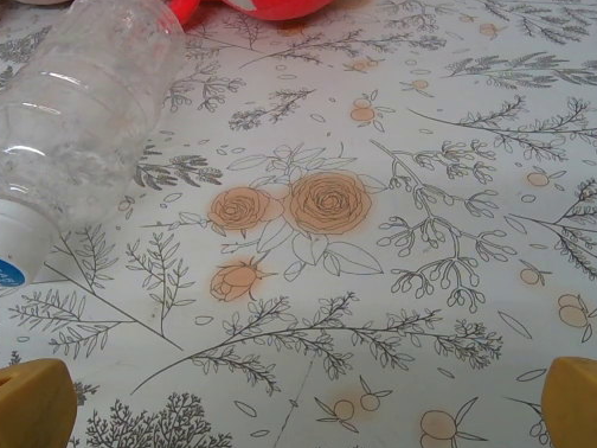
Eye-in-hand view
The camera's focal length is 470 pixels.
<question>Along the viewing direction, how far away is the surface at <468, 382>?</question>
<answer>about 0.158 m</answer>
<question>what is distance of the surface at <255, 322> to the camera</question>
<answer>about 0.179 m</answer>
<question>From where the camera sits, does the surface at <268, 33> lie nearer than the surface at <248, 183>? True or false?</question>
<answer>false</answer>
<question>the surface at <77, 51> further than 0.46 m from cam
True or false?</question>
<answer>false</answer>
